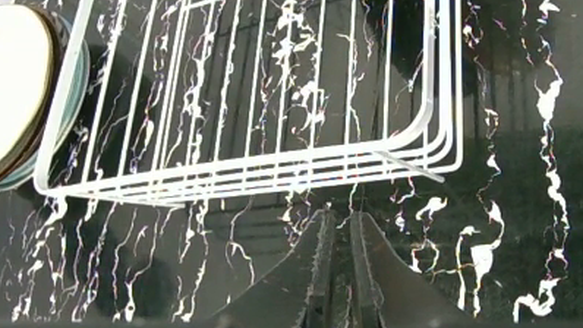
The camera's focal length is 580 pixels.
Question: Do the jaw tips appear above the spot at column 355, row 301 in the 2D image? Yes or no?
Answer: yes

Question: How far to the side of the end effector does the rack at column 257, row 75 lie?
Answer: left by 7.8 centimetres

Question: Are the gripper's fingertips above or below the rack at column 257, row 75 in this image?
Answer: below

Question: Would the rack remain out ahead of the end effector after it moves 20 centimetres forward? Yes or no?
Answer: yes

